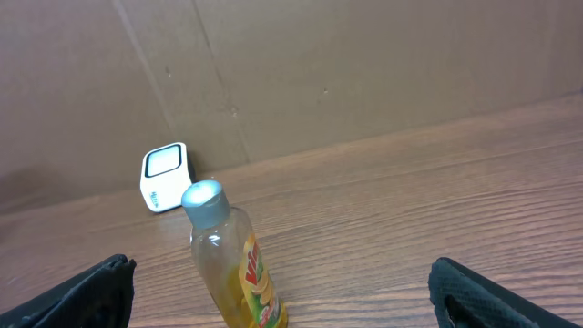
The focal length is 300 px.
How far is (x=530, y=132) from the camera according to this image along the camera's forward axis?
47.3cm

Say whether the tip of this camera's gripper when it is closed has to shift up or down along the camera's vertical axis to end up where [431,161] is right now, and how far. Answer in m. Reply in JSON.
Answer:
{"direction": "up", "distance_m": 0.037}

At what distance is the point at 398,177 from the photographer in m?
0.46

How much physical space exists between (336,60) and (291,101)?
116 mm

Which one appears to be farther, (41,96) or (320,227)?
(41,96)

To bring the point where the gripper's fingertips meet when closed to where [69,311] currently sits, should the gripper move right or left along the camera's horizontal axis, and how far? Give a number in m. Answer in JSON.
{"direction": "left", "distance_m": 0.051}

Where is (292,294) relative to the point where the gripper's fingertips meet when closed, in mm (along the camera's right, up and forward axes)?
(4, -104, 217)

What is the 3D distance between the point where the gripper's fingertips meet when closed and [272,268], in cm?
27.6

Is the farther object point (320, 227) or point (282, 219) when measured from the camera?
point (282, 219)

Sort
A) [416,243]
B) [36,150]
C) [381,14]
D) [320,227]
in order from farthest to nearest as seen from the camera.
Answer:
[36,150]
[381,14]
[320,227]
[416,243]

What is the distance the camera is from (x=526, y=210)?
1.086 feet

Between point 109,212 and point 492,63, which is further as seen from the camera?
point 109,212

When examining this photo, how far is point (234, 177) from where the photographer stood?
613 mm

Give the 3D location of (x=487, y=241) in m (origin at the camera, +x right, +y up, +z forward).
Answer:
(0.209, -0.083, 0.307)

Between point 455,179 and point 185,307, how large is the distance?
38.8 centimetres

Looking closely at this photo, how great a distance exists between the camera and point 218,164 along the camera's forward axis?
0.67 metres

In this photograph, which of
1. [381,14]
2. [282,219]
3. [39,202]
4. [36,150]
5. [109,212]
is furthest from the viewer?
[39,202]

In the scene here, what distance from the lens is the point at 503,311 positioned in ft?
0.21

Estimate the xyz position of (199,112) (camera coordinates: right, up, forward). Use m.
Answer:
(-0.188, 0.105, 0.618)

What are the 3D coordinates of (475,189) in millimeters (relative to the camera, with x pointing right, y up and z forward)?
(244, -36, 385)

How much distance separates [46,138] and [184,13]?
45.6 centimetres

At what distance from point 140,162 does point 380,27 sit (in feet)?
1.92

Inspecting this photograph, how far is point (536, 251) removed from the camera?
0.928ft

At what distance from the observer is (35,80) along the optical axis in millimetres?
612

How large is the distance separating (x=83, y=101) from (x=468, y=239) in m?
0.74

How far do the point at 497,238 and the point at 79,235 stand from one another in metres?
0.67

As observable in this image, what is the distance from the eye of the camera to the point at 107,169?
0.70 meters
